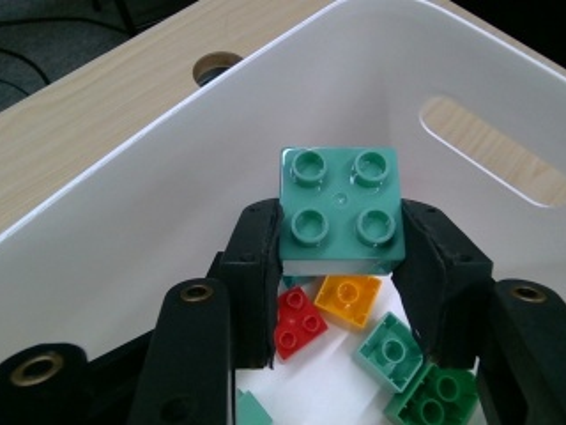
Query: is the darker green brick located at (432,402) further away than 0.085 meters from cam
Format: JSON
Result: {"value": true}
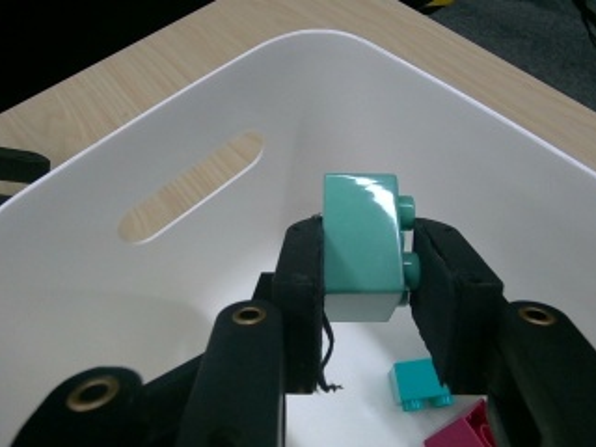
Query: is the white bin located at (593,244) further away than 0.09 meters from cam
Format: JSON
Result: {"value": true}
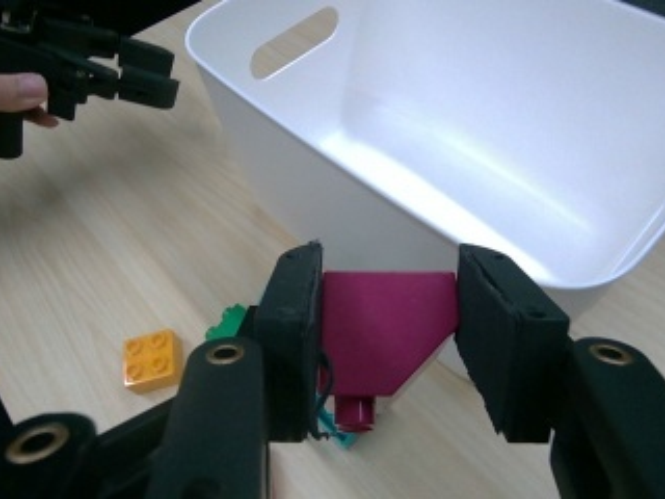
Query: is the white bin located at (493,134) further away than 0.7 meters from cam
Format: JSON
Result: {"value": false}
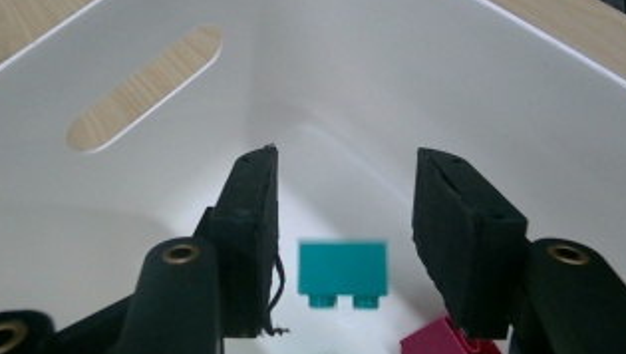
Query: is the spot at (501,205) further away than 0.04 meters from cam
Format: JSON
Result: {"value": true}
